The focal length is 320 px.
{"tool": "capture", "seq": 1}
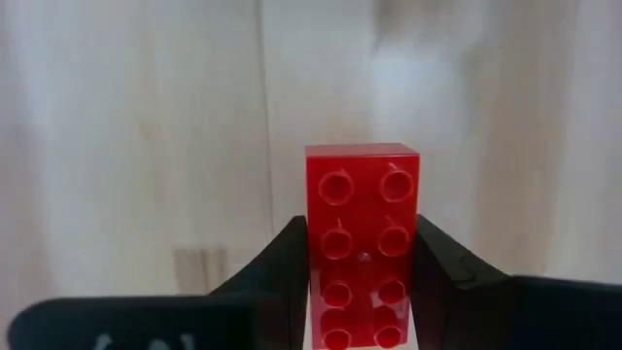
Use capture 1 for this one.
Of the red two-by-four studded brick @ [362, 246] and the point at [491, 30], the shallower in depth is the red two-by-four studded brick @ [362, 246].
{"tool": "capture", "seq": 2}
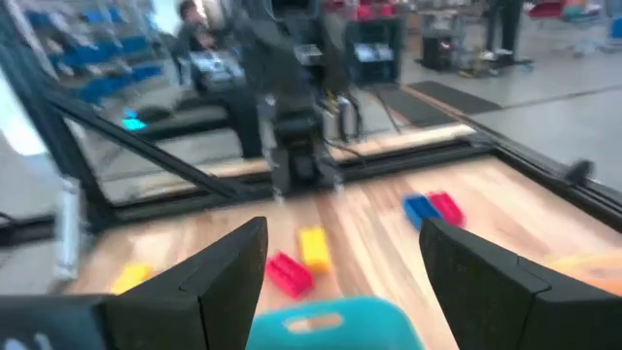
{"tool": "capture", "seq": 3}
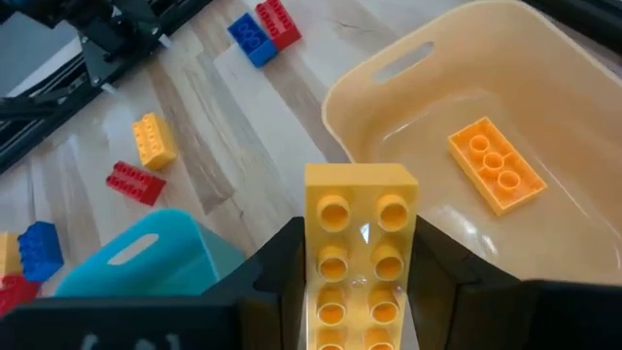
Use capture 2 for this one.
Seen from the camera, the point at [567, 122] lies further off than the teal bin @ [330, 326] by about 232 cm.
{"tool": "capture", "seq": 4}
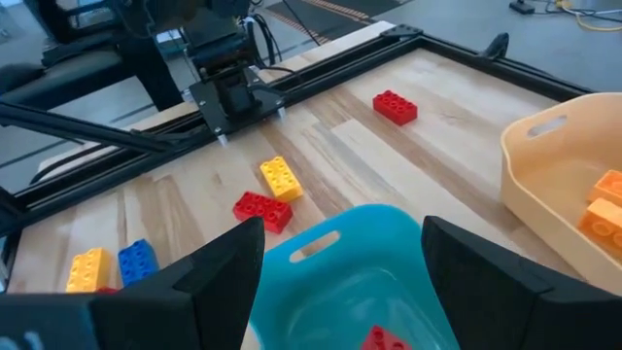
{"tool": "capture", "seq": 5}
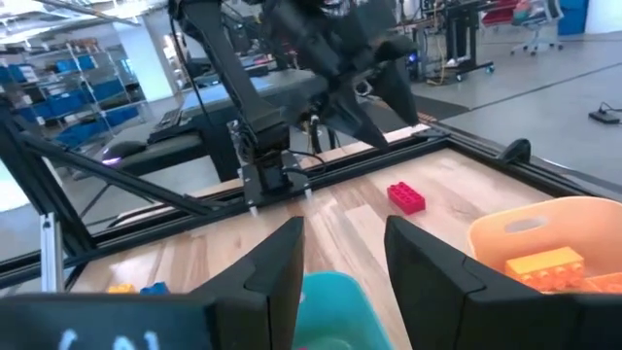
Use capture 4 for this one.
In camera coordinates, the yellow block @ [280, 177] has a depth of 39 cm.
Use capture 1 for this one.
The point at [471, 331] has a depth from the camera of 5 cm.
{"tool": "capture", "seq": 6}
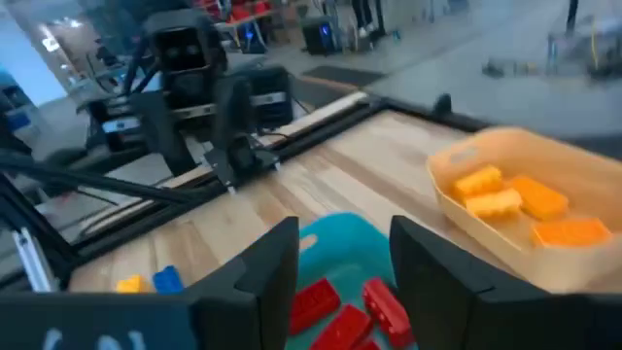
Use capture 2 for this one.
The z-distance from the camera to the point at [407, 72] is 475 cm.
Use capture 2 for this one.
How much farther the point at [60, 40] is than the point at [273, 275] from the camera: 336 cm.
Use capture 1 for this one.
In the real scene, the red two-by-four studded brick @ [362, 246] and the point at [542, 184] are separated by 11 cm, point to point.
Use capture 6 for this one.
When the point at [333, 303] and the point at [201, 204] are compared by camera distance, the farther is the point at [201, 204].
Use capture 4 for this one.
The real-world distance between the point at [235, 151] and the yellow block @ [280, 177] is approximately 13 cm.
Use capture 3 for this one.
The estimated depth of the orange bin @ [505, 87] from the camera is 24 cm.
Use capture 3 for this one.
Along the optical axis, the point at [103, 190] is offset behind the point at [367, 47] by 6 cm.
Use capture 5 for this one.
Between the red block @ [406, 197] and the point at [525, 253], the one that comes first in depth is the point at [525, 253].
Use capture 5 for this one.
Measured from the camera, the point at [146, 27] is 441 cm away.
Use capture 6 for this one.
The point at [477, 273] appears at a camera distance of 7 cm.
